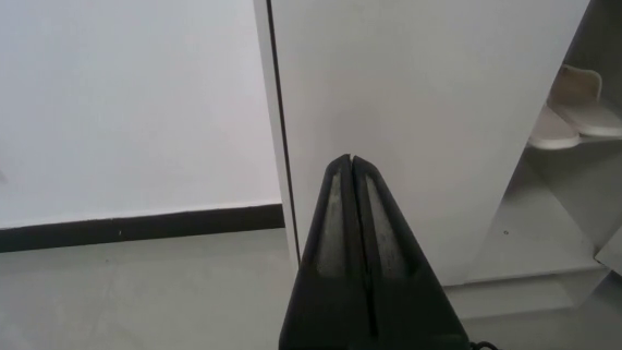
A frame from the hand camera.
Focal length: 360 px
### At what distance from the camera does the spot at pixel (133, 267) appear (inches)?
around 26.8 inches

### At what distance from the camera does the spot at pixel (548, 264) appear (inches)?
around 19.8 inches

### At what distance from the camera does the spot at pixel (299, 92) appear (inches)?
around 10.2 inches

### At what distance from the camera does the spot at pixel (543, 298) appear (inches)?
around 22.8 inches

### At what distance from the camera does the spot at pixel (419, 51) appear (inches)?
around 9.8 inches

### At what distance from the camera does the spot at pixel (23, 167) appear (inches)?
around 24.0 inches

